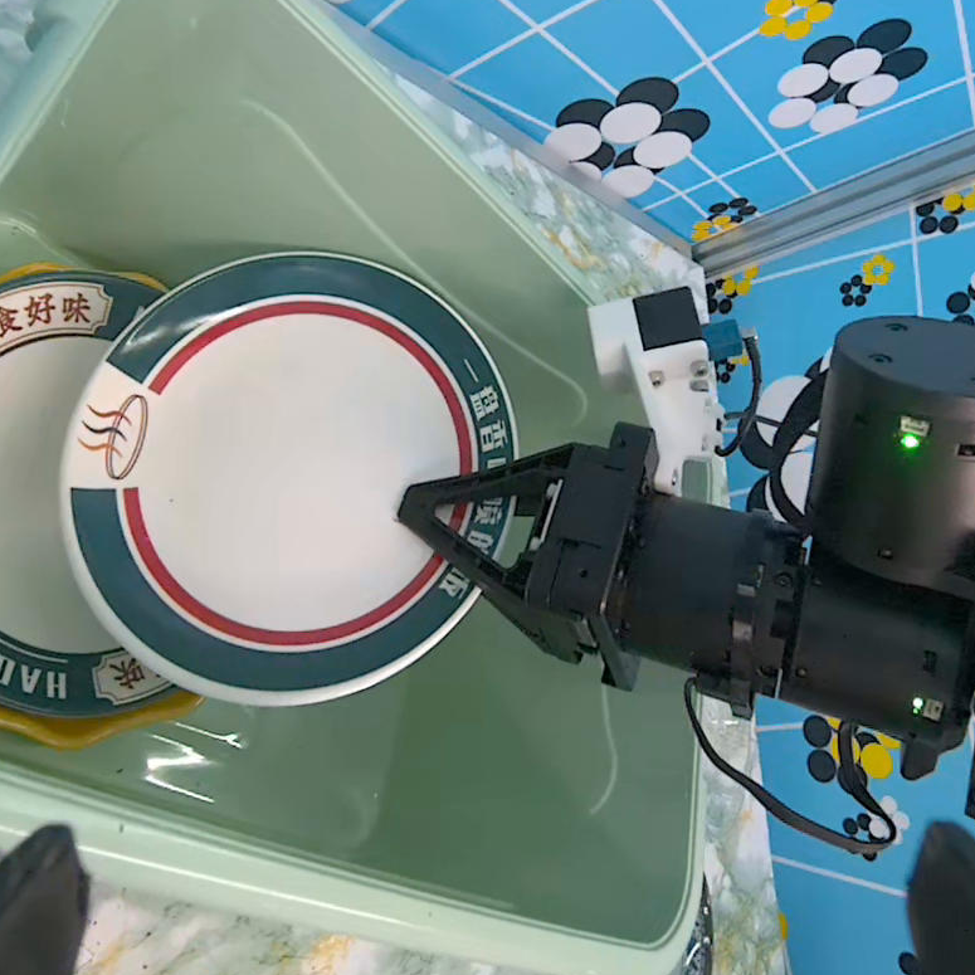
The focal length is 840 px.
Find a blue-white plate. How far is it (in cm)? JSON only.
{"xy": [293, 386], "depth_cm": 34.5}
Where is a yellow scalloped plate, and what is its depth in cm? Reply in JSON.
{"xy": [58, 732], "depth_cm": 34.7}
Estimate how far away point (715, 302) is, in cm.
100.7
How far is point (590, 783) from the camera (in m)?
0.411
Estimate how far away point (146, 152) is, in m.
0.348
